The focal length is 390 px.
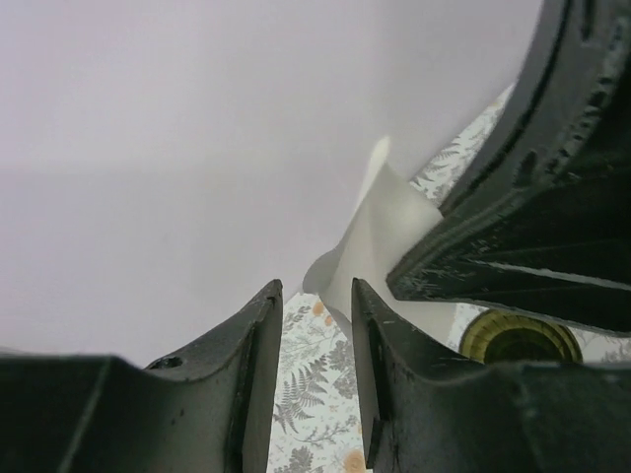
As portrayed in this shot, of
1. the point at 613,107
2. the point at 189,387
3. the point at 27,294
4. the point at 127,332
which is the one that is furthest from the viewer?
the point at 127,332

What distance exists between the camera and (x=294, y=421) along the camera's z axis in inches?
27.61

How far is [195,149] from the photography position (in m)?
0.568

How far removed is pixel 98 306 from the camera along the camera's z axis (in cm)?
64.2

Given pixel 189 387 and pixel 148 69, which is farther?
pixel 148 69

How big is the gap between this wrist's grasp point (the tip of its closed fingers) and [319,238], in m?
0.633

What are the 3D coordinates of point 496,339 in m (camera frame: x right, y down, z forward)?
(0.182, 0.106, 0.400)

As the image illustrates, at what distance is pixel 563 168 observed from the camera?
79 millimetres

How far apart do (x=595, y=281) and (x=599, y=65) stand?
0.064 meters

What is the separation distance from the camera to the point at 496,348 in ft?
1.325

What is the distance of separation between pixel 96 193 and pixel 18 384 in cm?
59.1

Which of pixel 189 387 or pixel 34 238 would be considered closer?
pixel 189 387

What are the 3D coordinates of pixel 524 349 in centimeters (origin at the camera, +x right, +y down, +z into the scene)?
(21.4, 11.8, 40.5)

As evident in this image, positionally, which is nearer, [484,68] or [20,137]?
[20,137]

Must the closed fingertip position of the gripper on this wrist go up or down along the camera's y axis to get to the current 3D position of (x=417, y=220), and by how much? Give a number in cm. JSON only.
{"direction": "up", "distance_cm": 2.5}

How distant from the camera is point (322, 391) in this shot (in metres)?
0.694

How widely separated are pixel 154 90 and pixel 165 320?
0.421 meters

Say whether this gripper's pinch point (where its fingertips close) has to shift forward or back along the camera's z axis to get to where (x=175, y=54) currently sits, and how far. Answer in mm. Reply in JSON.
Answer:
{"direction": "forward", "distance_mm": 342}

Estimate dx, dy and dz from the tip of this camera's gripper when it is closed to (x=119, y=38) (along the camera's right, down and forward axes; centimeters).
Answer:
(-24.0, -25.8, 31.0)

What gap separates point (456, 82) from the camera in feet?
2.323

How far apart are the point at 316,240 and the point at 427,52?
39.3 centimetres

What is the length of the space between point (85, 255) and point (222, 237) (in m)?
0.210

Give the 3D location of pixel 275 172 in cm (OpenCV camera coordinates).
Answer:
(-7.7, -10.9, 65.0)

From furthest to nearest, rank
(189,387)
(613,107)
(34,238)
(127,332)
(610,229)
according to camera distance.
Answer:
(127,332)
(34,238)
(610,229)
(613,107)
(189,387)

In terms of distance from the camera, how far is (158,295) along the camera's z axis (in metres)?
0.683

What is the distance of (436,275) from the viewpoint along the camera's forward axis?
0.131 m

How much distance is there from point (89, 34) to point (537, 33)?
513 millimetres
